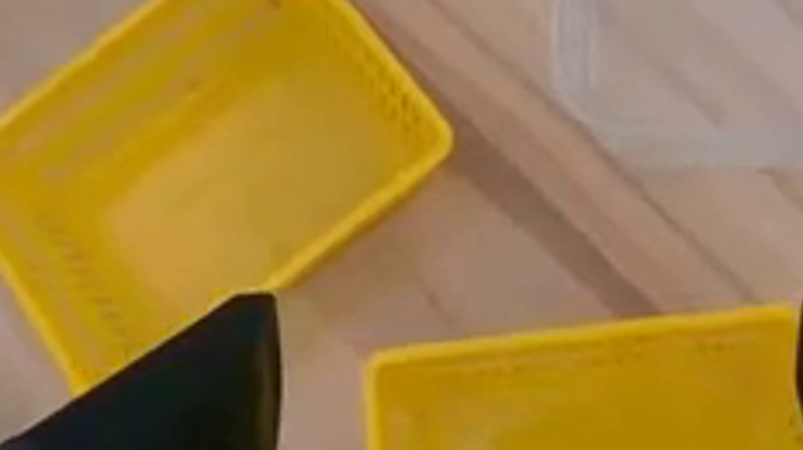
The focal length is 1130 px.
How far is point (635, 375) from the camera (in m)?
0.40
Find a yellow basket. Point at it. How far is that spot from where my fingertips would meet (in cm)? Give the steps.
Where the fingertips would meet: at (554, 335), depth ≈ 10.9 cm
Yellow basket: at (223, 140), depth ≈ 44.6 cm
Forward = object depth - fingertip depth = 44.6 - 10.9 = 33.7 cm
Right of the fingertips ≈ -9.9 cm
Down from the fingertips ≈ -2.0 cm
Distance = sqrt(forward^2 + right^2 + down^2) = sqrt(33.7^2 + (-9.9)^2 + (-2.0)^2) = 35.2 cm
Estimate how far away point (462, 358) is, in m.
0.36
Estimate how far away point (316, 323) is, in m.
0.42
